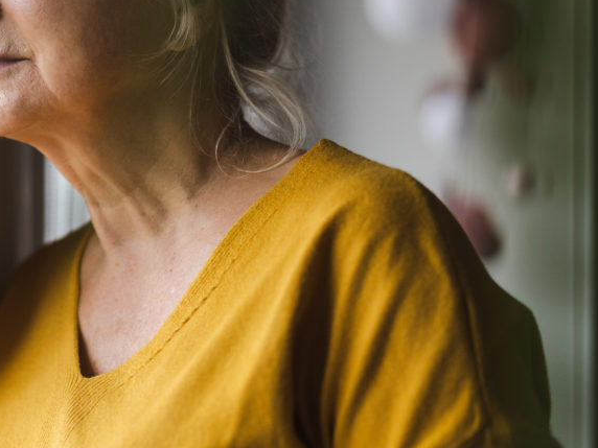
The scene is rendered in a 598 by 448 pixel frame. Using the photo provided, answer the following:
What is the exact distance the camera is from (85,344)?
81 centimetres

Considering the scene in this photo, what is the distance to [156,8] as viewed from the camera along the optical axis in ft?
2.53

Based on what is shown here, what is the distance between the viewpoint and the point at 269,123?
2.64ft

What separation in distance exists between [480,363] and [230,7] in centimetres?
39

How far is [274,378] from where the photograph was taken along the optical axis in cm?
65

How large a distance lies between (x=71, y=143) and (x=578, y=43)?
1.94 ft

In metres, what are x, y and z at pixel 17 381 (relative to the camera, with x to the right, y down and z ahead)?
(-0.27, 0.15, 0.84)

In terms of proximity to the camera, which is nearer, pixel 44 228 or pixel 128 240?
pixel 128 240

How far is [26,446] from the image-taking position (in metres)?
0.77

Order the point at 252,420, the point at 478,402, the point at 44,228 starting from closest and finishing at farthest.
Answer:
1. the point at 478,402
2. the point at 252,420
3. the point at 44,228

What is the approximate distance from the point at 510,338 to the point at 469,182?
0.11 metres

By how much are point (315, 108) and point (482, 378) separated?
250 mm

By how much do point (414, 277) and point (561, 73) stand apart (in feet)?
1.25

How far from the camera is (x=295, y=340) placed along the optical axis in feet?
2.16

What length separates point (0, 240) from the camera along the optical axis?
104 centimetres

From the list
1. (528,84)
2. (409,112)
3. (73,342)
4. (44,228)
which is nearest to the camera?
(528,84)

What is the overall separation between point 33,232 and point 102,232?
0.88ft

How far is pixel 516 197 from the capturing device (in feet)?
0.90

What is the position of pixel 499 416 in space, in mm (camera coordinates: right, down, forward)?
(79, 78, 394)

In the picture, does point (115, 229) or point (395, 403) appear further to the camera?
point (115, 229)

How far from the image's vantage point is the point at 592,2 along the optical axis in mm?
263

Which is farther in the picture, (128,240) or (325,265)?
(128,240)

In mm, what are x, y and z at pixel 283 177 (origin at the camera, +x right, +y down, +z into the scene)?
(-14, -38, 757)
